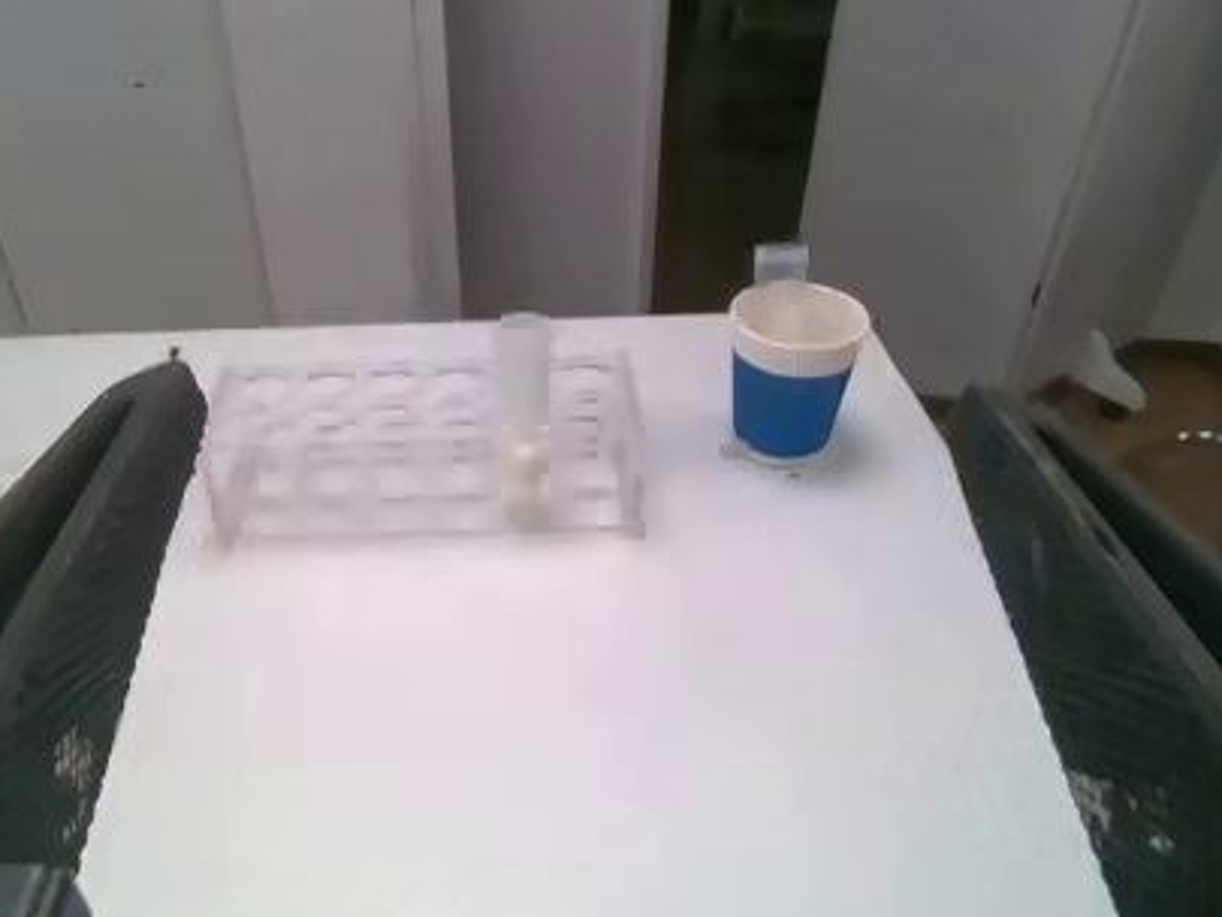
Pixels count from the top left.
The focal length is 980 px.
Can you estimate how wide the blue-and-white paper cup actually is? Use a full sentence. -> Side to side, the width of the blue-and-white paper cup is about 6.2 cm.
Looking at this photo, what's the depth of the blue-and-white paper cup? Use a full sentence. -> From where the picture was taken, the blue-and-white paper cup is about 56.5 cm away.
